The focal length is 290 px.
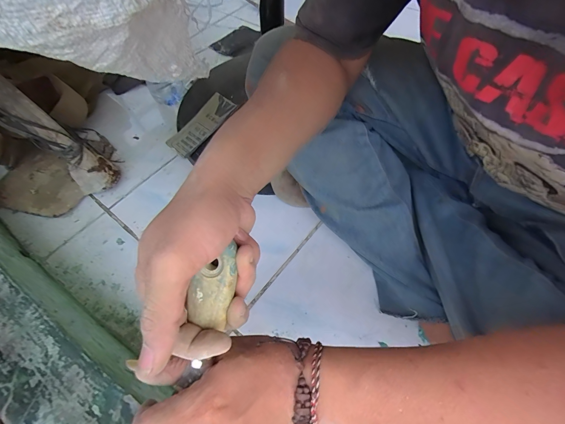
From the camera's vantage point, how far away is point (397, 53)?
0.359 meters

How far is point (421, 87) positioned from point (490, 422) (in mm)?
341

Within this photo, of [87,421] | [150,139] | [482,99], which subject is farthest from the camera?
[150,139]

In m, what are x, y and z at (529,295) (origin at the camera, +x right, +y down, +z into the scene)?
(0.198, 0.067, 0.232)

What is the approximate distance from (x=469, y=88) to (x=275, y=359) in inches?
9.26

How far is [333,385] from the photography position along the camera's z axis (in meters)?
0.188

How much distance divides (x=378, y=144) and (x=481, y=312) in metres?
0.203

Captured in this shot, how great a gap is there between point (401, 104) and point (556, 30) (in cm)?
18.9

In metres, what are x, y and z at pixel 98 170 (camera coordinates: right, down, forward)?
(-0.304, -0.069, 0.478)

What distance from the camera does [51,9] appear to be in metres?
0.147

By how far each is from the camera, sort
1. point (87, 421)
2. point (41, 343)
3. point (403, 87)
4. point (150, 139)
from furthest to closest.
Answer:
point (150, 139) → point (403, 87) → point (41, 343) → point (87, 421)

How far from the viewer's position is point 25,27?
14.7 centimetres

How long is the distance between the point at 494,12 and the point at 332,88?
5.49 inches

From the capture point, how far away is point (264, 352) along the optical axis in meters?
0.203

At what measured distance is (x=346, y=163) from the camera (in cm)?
34.9

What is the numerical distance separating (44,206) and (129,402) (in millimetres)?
413

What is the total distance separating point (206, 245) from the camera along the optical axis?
15.6 cm

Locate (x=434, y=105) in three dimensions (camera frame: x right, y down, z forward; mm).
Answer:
(187, -132, 357)

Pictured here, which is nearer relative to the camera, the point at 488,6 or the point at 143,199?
the point at 488,6

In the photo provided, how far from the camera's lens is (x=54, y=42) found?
0.155m

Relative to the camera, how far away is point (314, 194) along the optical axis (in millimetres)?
388

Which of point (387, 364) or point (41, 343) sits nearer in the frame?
point (387, 364)

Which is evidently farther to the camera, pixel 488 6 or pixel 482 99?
pixel 482 99
